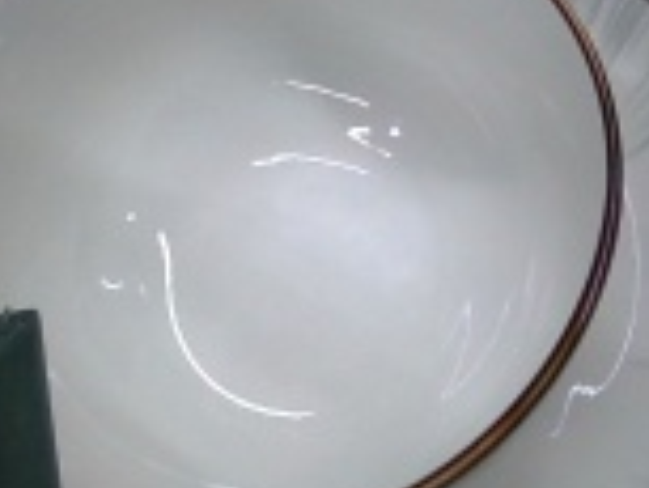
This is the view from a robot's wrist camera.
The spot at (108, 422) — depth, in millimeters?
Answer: ~200 mm
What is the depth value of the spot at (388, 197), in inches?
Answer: ~8.3 in
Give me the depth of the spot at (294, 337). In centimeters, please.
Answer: ~20.3 cm
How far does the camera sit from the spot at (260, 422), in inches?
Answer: ~7.8 in
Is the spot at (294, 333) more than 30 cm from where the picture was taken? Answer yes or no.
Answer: No
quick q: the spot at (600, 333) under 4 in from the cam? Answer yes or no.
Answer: No
